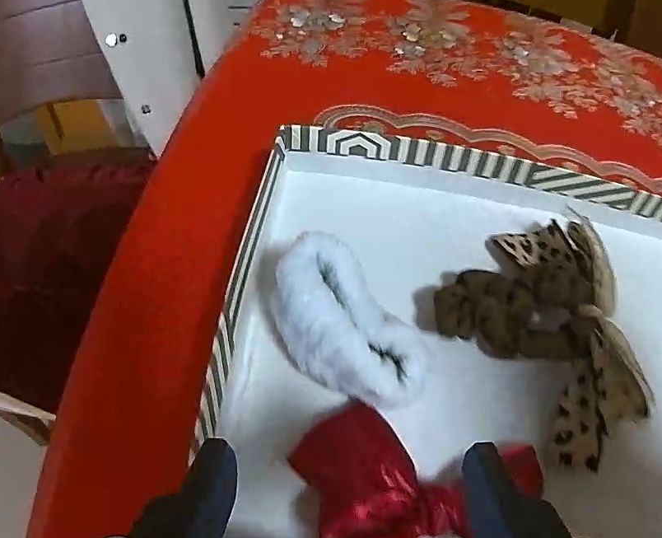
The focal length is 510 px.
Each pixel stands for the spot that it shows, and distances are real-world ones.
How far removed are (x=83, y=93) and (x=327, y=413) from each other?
73.5cm

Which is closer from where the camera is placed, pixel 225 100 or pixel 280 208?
pixel 280 208

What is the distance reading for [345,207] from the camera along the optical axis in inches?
11.44

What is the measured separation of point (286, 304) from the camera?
0.205 m

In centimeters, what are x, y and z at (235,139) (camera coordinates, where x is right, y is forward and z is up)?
(-6.3, 32.9, 8.7)

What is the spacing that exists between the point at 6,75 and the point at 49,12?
131mm

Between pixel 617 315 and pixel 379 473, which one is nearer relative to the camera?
pixel 379 473

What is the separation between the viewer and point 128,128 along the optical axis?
918 millimetres

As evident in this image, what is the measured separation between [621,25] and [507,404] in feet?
2.816

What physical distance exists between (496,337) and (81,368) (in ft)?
0.669

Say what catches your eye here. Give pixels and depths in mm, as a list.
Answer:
- counter [156,322]: 247 mm
- shiny red bow [382,510]: 176 mm
- fluffy white scrunchie [344,322]: 197 mm
- leopard-print bow [587,371]: 216 mm
- brown scrunchie [489,309]: 229 mm
- white tray [601,186]: 275 mm

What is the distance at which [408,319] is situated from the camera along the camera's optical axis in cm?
25.0

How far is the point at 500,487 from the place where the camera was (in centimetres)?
9.1

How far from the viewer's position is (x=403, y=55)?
1.327ft

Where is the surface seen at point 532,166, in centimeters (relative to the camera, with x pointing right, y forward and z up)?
(11.5, 27.4, 6.2)

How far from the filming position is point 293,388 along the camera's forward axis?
0.742ft

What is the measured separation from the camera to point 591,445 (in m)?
0.198

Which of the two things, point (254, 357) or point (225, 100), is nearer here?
point (254, 357)
